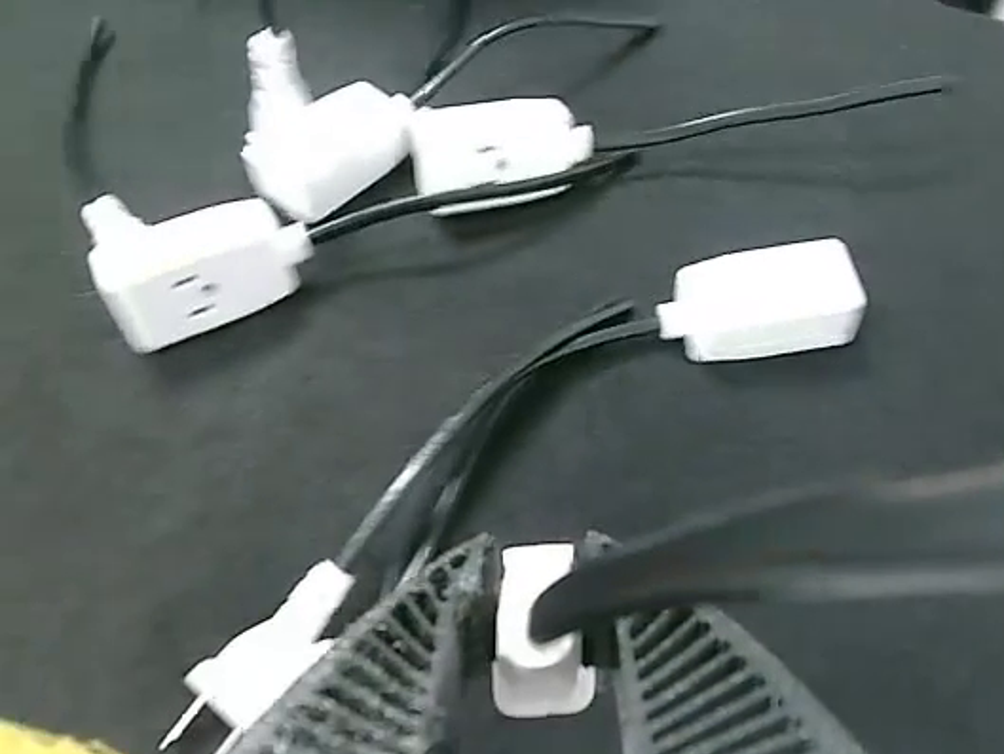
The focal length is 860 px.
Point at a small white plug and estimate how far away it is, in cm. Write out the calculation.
Location: (765, 302)
Opposite edges: (660, 318), (862, 287)
Apparent size = sqrt((862 - 660)^2 + (318 - 287)^2) = 204 px
Physical size ≈ 5.9 cm
Distance from the camera = focal length * physical size / apparent size = 860 * 5.9 / 204 = 24.9 cm
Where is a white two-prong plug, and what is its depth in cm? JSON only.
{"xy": [255, 669], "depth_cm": 19.3}
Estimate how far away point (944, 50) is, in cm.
35.7
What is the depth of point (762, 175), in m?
0.311
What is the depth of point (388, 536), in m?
0.228
